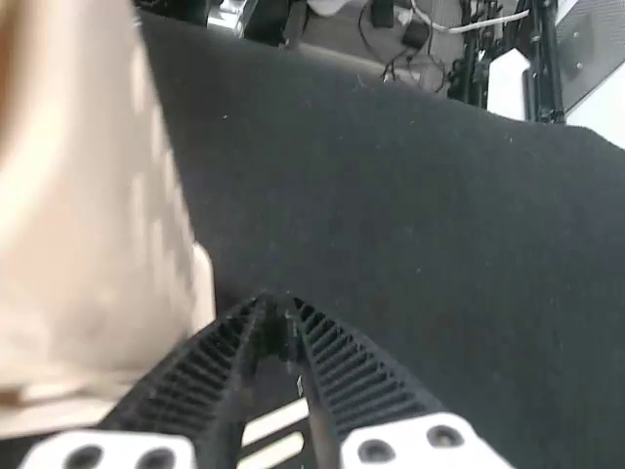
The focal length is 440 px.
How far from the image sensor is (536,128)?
9.48 inches

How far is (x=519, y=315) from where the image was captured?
206 mm

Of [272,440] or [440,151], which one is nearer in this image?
[272,440]

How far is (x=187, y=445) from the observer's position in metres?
0.073

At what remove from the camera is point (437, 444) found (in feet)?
0.251

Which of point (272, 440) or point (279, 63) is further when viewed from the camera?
point (279, 63)

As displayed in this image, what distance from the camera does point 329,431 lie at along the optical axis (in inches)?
3.33

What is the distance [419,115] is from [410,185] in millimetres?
41

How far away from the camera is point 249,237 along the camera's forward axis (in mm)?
202

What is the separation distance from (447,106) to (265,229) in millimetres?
121

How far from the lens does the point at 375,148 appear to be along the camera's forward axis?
225 millimetres

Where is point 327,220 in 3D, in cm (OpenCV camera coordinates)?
(1.0, -0.5, 20.9)

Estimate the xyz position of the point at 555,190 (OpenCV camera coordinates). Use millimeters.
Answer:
(128, -21, 229)

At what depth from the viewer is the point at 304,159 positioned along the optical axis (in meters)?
0.218

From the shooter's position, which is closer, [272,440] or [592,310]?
[272,440]

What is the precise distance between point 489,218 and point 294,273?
0.333 feet

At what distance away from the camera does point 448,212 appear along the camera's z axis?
0.716 ft

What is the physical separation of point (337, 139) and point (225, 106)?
5.9 centimetres

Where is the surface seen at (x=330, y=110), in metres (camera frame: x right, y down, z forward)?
(0.012, -0.062, 0.229)

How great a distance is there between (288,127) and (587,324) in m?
0.171

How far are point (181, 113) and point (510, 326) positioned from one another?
0.608 feet
